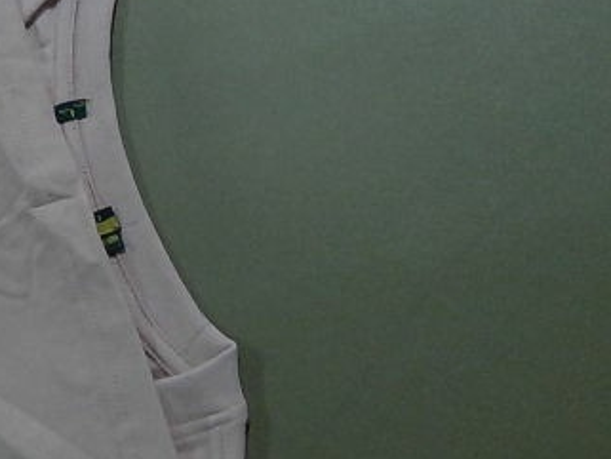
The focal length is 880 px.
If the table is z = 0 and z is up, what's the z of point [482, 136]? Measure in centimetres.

approximately 0.0 cm

